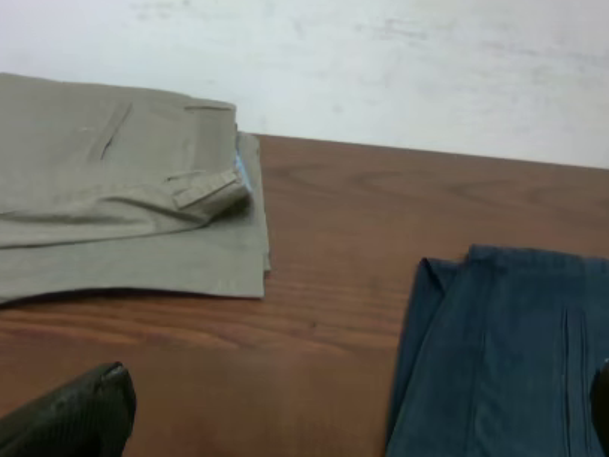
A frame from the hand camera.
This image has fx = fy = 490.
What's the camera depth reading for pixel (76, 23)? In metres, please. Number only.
0.560
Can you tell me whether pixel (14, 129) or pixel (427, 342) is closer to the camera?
pixel (427, 342)
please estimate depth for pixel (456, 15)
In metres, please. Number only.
0.514
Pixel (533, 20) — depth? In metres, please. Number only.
0.508
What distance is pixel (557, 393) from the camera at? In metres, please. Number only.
0.296
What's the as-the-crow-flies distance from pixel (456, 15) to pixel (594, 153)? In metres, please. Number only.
0.264
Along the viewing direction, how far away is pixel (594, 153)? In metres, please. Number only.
0.589
